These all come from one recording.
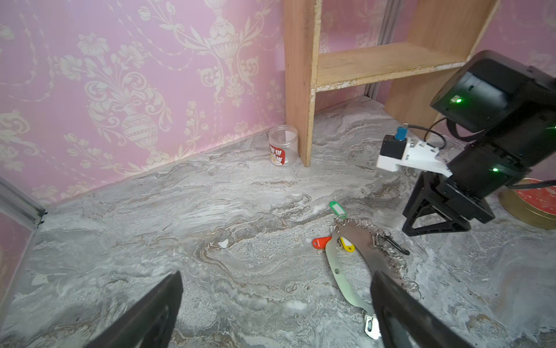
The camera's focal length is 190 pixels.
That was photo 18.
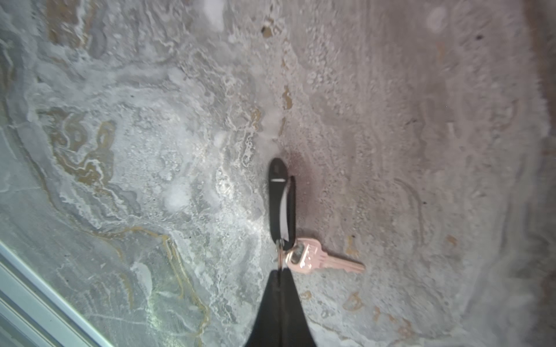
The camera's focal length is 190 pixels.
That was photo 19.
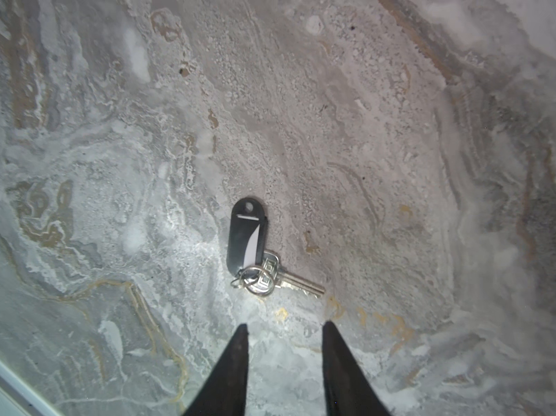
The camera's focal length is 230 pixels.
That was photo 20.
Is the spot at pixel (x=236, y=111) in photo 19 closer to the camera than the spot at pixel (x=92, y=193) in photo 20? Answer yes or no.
Yes
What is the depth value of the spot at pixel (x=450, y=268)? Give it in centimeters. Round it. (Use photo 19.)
13 centimetres
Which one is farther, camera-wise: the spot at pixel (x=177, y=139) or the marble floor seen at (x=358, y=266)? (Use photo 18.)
The spot at pixel (x=177, y=139)
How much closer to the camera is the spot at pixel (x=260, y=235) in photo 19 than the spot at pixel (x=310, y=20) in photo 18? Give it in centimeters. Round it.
22 centimetres
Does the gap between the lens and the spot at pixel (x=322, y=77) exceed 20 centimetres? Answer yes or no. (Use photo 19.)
No
